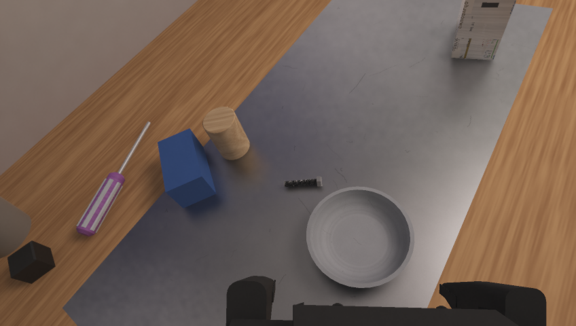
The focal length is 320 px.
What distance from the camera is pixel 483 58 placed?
0.340 m

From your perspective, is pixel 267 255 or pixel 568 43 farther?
pixel 568 43

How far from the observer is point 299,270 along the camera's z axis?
10.24 inches

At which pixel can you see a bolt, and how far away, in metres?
(304, 182), 0.297 metres

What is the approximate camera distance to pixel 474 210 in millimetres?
258

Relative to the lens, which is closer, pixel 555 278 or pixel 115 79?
pixel 555 278

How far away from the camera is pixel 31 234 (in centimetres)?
34.0

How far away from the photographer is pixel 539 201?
0.251 meters

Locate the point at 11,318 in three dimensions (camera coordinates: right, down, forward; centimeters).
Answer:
(-25.1, 14.2, 29.0)

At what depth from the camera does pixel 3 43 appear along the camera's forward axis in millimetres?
547

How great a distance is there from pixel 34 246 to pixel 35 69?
454 mm

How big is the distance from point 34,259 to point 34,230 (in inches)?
2.60

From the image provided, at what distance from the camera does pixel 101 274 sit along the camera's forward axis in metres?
0.296

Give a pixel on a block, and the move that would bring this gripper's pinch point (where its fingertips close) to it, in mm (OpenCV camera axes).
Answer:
(185, 168), offset (-130, -55, 143)

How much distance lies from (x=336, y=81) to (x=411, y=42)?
0.104 meters

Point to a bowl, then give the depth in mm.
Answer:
(360, 237), 261 mm

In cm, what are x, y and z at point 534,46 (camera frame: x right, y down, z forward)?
(26.1, -12.3, 33.7)

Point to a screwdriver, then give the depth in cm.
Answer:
(105, 196), 32.7 cm

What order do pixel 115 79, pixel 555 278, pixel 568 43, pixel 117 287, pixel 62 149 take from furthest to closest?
pixel 115 79 > pixel 62 149 > pixel 568 43 > pixel 117 287 > pixel 555 278

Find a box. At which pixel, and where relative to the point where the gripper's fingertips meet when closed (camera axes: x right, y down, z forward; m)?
[481, 28], offset (0.157, -0.194, 0.158)

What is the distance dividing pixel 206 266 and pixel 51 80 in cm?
58.2

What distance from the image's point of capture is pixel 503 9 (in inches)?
11.58

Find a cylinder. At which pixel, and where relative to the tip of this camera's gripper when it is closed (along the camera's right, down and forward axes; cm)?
(226, 132), offset (-9.2, -9.0, 14.6)
